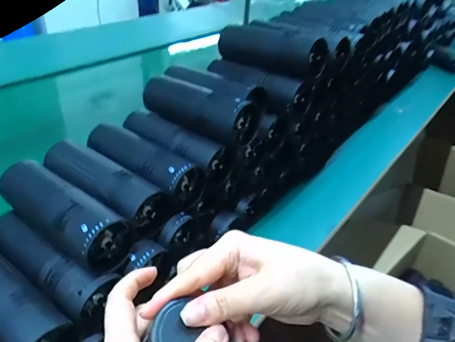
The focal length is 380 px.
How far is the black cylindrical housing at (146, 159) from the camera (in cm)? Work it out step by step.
Edges: (96, 127), (199, 194)
True span ≈ 15.1 cm
Apparent span = sqrt((199 - 96)^2 + (194 - 127)^2) = 123 px
Distance = focal length * true span / apparent span = 380 * 15.1 / 123 = 46.7 cm
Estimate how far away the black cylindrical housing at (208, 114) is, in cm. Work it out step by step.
Edges: (142, 93), (257, 128)
True span ≈ 15.4 cm
Apparent span = sqrt((257 - 142)^2 + (128 - 93)^2) = 120 px
Distance = focal length * true span / apparent span = 380 * 15.4 / 120 = 48.8 cm
